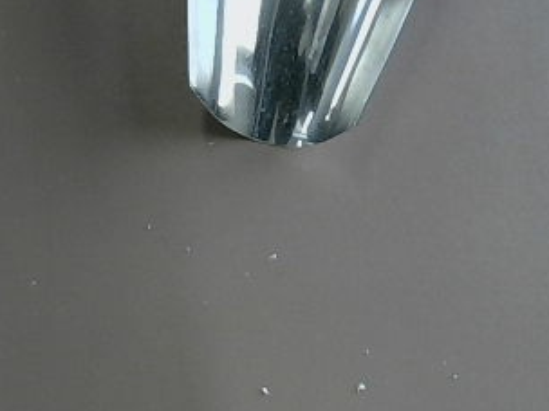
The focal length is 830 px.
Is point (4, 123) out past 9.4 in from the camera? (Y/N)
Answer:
Y.
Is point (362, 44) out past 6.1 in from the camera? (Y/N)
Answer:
Y.
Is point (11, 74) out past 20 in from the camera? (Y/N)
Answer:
N.
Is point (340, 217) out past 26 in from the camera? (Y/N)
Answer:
N.
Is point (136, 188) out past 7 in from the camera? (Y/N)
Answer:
Y.
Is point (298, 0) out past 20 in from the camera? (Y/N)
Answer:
N.
